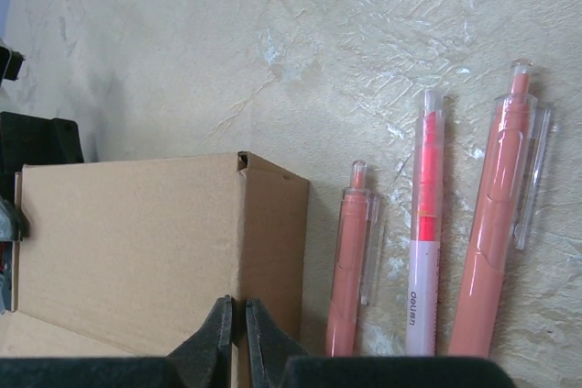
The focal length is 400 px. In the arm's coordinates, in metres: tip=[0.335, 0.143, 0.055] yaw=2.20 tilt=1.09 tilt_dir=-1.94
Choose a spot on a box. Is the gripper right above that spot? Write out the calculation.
Box: pixel (162, 234)
Spot straight below the gripper: (283, 290)
Gap right in the picture ~ -0.040 m
Gap up in the picture ~ 0.023 m
Picture right, in the arm's axes = (cos(yaw), sin(yaw)) = (cos(2.20), sin(2.20)) = (-0.589, 0.808)
Picture up, in the arm's axes = (-sin(yaw), cos(yaw)) = (-0.808, -0.589)
Move = gap right * picture right + gap up * picture up = -0.040 * (-0.589, 0.808) + 0.023 * (-0.808, -0.589) = (0.005, -0.046) m
Goal = tip + move = (0.335, 0.143) + (0.005, -0.046) = (0.340, 0.097) m
Distance to move = sqrt(0.005**2 + (-0.046)**2) = 0.046 m
Lined up (within 0.02 m)? 0.046 >= 0.02, so no
